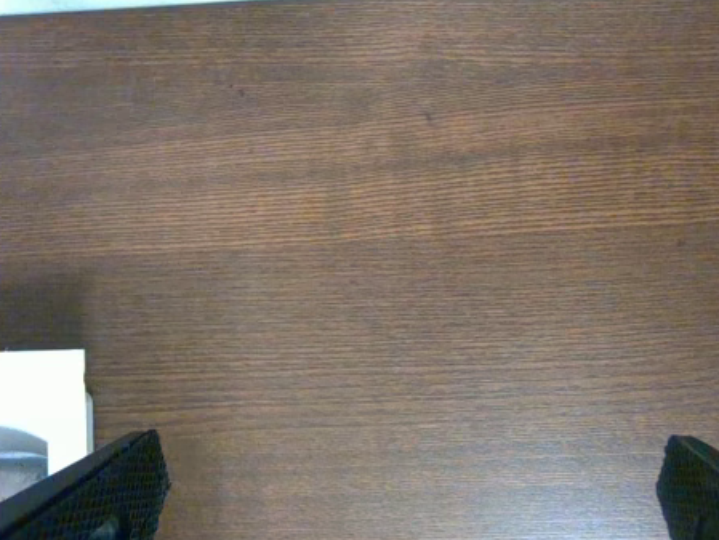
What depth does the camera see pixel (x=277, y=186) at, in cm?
~30.9 cm
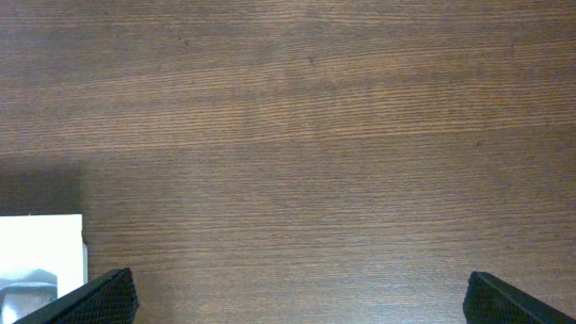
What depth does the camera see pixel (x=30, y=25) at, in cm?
~32.0 cm
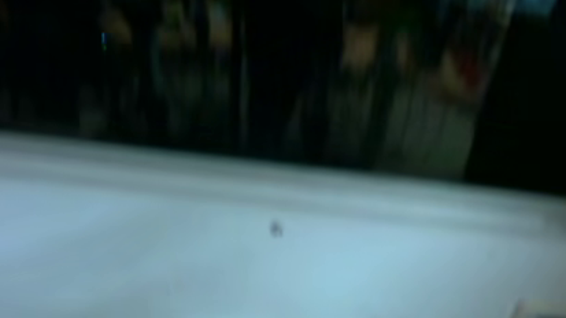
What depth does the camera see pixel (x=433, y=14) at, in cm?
~46.9 cm
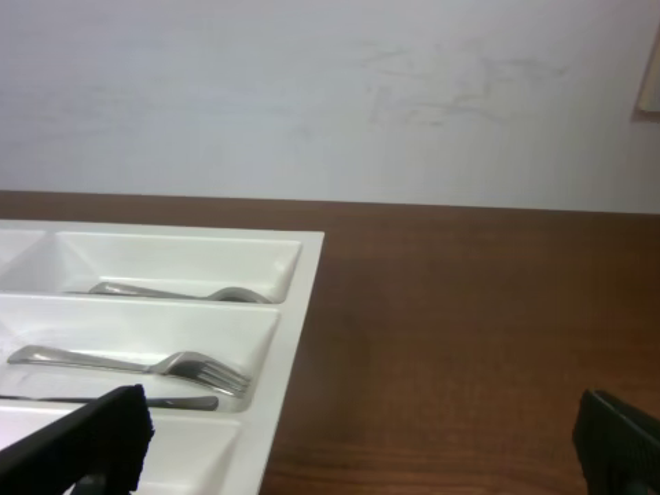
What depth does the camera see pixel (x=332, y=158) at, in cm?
~59.4 cm
